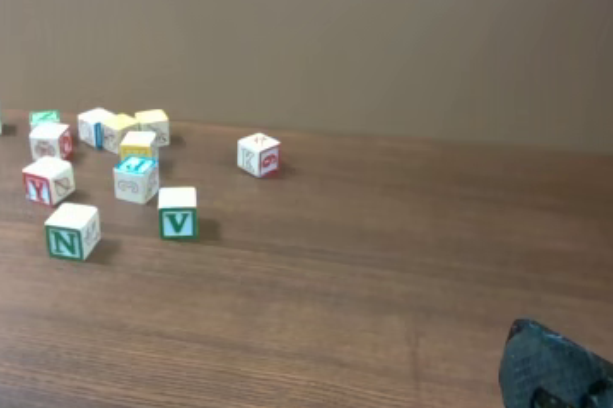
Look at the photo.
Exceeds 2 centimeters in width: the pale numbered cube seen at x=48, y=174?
yes

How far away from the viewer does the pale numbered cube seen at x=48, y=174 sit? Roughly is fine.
about 48 centimeters

